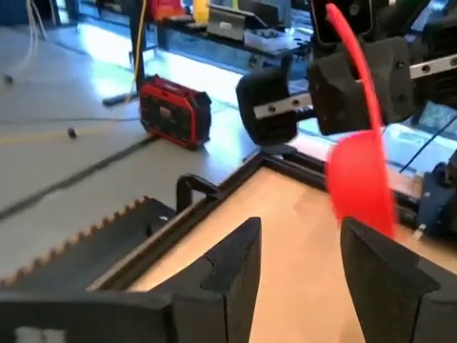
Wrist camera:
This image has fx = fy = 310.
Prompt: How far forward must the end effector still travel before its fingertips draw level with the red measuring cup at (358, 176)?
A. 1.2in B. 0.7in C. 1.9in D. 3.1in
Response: C

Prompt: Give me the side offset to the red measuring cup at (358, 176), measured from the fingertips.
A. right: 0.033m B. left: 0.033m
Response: A

